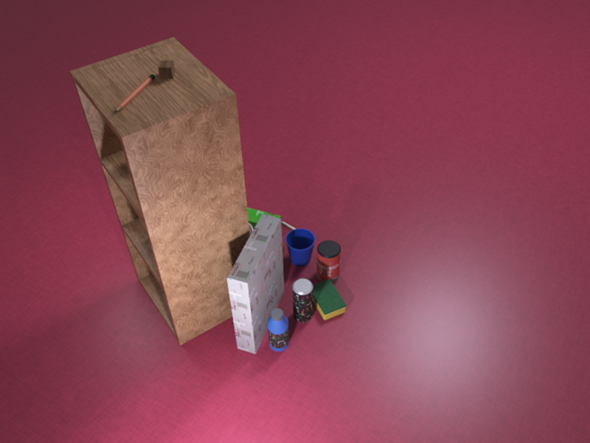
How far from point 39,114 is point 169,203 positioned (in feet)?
4.39

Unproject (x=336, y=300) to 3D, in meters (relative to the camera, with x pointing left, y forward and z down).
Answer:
(-0.114, 1.626, 0.218)

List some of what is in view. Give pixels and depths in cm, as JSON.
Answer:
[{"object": "cube", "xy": [166, 69], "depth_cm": 118.9}, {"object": "cup", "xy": [300, 242], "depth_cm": 176.8}]

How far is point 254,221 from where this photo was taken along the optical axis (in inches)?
72.14

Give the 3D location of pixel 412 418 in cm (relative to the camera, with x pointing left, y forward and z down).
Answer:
(-28.2, 142.2, 47.2)

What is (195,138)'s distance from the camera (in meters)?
1.17

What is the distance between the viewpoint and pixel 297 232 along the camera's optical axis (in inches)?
68.69

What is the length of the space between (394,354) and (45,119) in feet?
5.25

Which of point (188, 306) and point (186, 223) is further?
point (188, 306)

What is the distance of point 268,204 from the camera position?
1.94m

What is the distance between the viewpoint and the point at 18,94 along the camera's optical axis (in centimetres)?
239.6

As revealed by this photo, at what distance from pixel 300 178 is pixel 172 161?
888 millimetres

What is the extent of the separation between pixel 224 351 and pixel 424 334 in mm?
533

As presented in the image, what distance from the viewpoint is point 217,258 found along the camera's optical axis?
4.735 feet

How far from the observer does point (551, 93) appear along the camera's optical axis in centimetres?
235.1

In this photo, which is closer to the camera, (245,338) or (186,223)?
(186,223)

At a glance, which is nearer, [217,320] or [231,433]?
[231,433]

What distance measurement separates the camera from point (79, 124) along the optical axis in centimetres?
225.0
